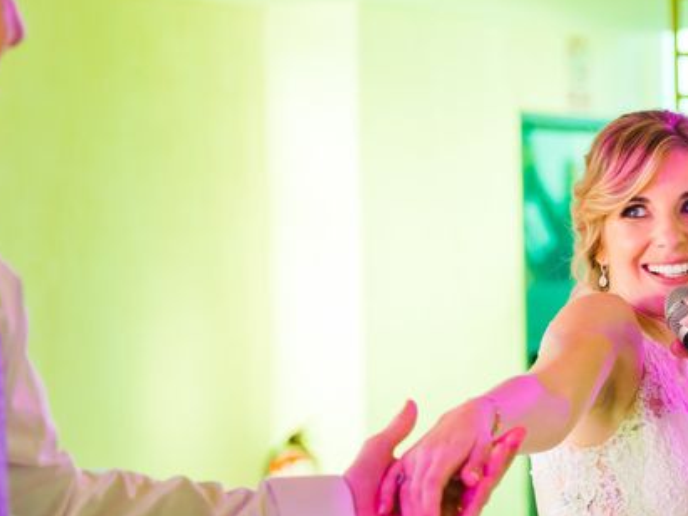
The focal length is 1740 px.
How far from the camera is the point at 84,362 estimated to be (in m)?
5.66

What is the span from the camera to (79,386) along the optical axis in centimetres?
563

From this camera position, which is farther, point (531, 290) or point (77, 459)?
point (531, 290)

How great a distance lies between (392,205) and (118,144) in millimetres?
1169

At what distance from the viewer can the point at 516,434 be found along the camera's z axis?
1.91 m

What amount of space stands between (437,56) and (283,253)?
0.98 meters

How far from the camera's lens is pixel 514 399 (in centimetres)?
207

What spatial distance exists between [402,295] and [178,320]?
3.00 ft

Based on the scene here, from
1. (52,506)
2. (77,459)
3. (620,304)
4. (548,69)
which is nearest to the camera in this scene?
(52,506)

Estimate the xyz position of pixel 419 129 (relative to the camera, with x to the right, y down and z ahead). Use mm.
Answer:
(286, -487, 6617)

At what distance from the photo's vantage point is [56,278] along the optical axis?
18.2 ft

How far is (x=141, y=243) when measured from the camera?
5.94 metres

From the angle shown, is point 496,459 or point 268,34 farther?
point 268,34

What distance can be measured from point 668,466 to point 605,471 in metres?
0.09

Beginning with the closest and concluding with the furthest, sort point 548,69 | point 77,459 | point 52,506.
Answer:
point 52,506 → point 77,459 → point 548,69

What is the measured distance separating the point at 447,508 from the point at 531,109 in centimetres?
557

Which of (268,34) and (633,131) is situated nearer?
(633,131)

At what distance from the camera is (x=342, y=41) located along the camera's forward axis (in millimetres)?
6388

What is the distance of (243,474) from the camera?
6.32m

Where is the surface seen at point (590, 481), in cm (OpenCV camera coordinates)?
(35, 32, 248)

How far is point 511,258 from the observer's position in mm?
7071

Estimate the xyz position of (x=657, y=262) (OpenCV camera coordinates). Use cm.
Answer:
(46, 1, 257)

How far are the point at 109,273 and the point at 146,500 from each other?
4.07 metres
